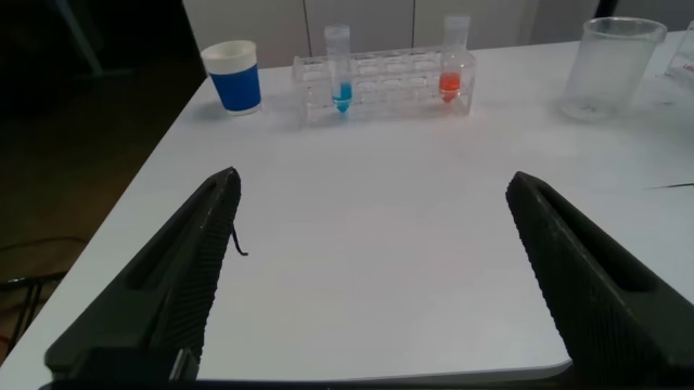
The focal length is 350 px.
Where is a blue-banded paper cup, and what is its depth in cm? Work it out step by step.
Location: (230, 61)
Opposite edges: (227, 41), (234, 113)
Apparent size = sqrt((234 - 227)^2 + (113 - 41)^2) = 72 px
Physical size ≈ 10.8 cm
Distance from the camera = focal length * physical size / apparent size = 350 * 10.8 / 72 = 52.5 cm
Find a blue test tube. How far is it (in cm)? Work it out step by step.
Location: (338, 30)
Opposite edges: (336, 25), (340, 110)
Apparent size = sqrt((340 - 336)^2 + (110 - 25)^2) = 85 px
Physical size ≈ 10.7 cm
Distance from the camera = focal length * physical size / apparent size = 350 * 10.7 / 85 = 44.1 cm
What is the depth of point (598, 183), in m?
0.359
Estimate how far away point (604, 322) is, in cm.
7.1
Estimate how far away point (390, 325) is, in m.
0.262
